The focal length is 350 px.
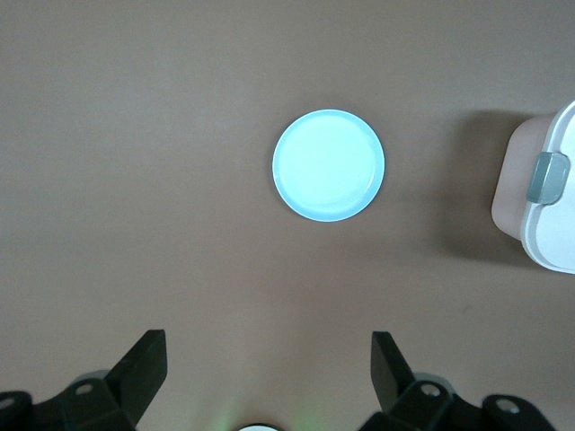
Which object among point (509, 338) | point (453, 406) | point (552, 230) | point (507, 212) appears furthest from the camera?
point (509, 338)

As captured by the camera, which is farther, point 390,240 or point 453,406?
point 390,240

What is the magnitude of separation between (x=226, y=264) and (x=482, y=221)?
0.462 metres

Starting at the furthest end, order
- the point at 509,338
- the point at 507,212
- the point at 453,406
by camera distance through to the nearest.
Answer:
the point at 509,338, the point at 507,212, the point at 453,406

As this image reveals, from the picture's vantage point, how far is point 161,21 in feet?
1.834

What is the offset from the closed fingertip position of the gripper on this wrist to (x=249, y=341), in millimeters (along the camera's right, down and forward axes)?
(-69, 174, 507)

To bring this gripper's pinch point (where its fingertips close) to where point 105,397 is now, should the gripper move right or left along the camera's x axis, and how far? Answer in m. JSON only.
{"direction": "left", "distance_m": 0.045}

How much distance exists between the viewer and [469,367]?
2.186ft

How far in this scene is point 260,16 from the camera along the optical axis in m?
0.552

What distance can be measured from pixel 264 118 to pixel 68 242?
430 mm

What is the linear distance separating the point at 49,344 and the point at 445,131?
2.769ft

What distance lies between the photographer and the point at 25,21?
1.860 ft

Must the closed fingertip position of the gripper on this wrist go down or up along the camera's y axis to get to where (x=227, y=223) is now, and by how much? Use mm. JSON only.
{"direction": "up", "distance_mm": 56}

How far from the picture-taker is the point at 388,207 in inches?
23.92

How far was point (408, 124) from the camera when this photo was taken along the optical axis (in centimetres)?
57.8

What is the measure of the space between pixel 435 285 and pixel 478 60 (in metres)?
0.385

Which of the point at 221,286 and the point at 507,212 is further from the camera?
the point at 221,286

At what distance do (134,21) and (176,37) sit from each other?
73mm

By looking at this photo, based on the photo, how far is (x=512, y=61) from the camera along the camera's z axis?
0.552 metres

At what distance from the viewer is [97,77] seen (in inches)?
22.84

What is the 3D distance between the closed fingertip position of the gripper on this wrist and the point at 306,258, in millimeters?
470

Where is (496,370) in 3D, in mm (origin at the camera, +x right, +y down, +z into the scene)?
(398, 292, 665)

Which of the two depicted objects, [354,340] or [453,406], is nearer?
[453,406]

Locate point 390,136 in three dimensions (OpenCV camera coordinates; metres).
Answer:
(0.168, -0.138, 0.583)

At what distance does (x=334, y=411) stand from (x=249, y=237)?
1.301ft

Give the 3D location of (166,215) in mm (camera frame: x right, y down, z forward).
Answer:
(-222, -6, 625)

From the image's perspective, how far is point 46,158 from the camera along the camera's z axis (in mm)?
612
